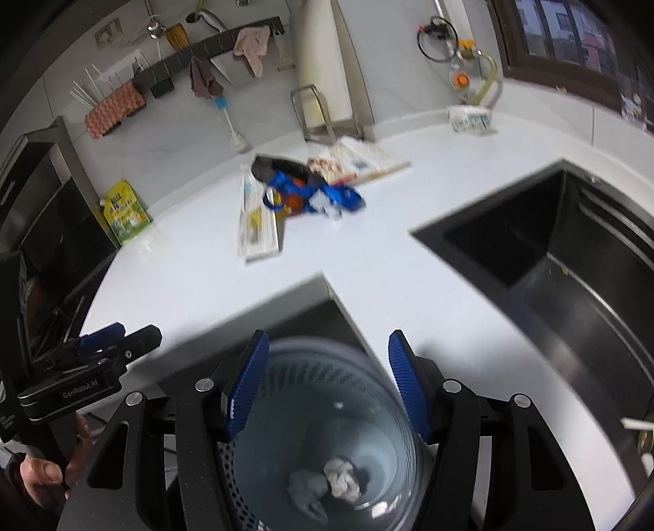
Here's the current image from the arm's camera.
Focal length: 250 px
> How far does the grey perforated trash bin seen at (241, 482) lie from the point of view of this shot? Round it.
25 cm
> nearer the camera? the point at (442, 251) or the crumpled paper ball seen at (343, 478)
the point at (442, 251)
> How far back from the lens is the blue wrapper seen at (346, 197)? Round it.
29 cm
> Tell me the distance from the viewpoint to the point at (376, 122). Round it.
49 cm
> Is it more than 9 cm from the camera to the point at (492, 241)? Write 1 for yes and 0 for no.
1
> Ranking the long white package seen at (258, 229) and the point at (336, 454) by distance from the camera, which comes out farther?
the point at (336, 454)
